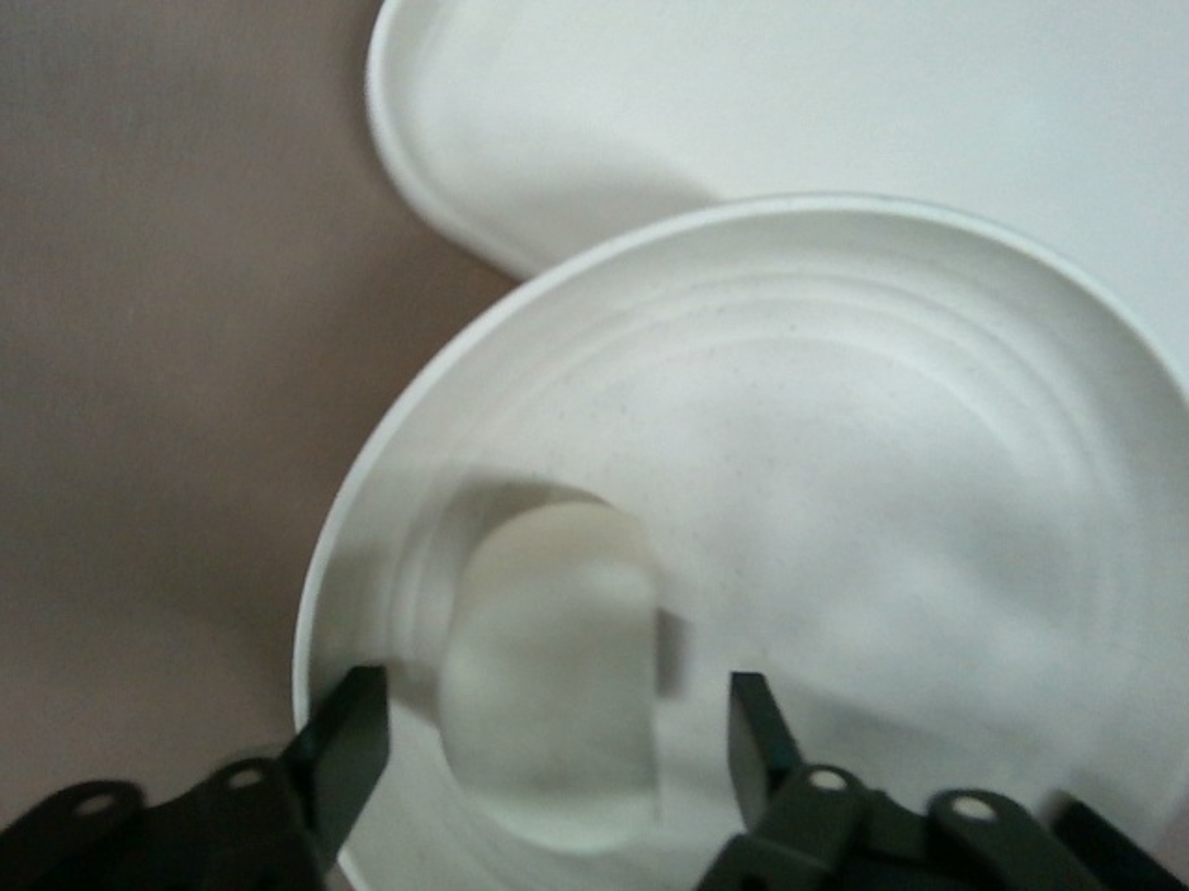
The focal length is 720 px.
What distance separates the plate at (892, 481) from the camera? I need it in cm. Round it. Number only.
17

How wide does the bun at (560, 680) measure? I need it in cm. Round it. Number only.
4

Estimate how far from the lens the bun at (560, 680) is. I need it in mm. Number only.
138

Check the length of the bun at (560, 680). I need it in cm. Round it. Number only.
7

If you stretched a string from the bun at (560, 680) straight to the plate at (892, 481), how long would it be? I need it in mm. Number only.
93

